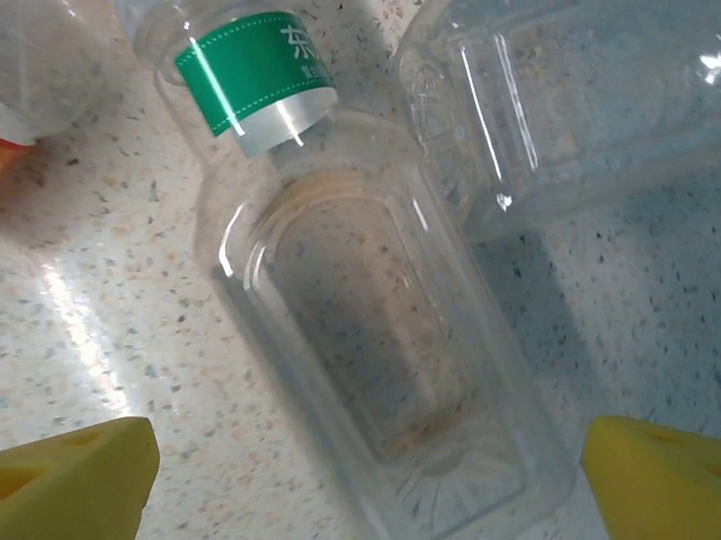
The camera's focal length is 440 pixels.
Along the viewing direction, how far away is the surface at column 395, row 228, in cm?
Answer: 14.8 cm
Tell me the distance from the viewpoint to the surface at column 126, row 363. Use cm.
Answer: 14.5 cm
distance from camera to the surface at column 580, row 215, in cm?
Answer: 15.3 cm
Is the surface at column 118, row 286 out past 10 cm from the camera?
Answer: Yes
